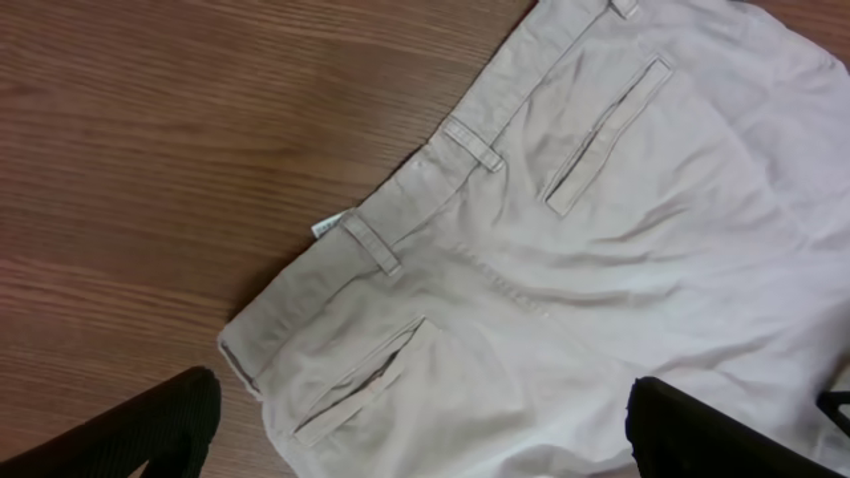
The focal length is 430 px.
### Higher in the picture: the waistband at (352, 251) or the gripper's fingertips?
The waistband at (352, 251)

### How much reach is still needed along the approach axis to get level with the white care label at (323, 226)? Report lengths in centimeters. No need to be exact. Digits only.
22

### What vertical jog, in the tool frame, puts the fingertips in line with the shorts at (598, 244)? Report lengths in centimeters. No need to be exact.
down 8

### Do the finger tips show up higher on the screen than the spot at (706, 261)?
No

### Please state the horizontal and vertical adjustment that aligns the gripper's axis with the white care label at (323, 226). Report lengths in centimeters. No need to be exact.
left 8, down 6

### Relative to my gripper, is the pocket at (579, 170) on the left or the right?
right

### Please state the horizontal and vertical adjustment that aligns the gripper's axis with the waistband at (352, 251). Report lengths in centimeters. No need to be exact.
left 6, down 8

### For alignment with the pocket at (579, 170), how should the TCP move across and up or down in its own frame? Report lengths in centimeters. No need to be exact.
right 12, down 3

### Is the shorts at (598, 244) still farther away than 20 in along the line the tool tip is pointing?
No

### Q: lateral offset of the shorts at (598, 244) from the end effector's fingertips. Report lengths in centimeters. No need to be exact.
right 14

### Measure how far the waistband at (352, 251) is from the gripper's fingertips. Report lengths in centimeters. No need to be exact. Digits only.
24

